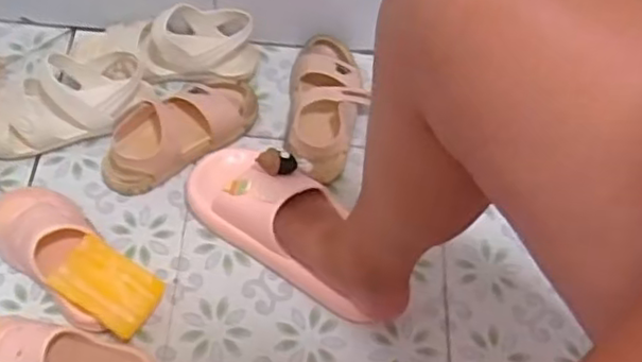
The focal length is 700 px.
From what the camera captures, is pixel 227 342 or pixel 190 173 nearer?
pixel 227 342

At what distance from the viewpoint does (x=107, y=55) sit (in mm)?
861

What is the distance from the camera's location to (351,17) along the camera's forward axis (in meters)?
0.925

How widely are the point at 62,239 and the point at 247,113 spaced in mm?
277

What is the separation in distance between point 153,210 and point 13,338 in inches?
8.58

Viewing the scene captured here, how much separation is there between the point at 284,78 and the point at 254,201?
253mm

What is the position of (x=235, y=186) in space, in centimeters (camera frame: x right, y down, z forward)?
(-9.7, 0.6, 77.9)

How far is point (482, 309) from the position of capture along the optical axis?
0.815 m

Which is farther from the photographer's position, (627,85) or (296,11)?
(296,11)

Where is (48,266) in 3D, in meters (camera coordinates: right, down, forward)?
(-0.289, 0.091, 0.725)

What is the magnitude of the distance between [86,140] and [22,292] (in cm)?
20.5

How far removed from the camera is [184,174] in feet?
2.813

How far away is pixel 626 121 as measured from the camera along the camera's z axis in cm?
36.1

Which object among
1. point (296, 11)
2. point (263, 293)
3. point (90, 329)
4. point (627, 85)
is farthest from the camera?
point (296, 11)

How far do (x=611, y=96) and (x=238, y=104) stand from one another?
0.600 m

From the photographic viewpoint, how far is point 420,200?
52.0 centimetres

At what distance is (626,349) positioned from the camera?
13.40 inches

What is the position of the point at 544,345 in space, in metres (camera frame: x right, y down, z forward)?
(0.238, 0.175, 0.794)

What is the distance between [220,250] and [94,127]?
226 millimetres

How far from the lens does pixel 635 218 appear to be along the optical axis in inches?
14.45

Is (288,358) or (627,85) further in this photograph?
(288,358)

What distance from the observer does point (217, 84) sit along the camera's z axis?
0.903 m

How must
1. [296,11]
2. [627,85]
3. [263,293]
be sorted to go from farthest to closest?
[296,11]
[263,293]
[627,85]
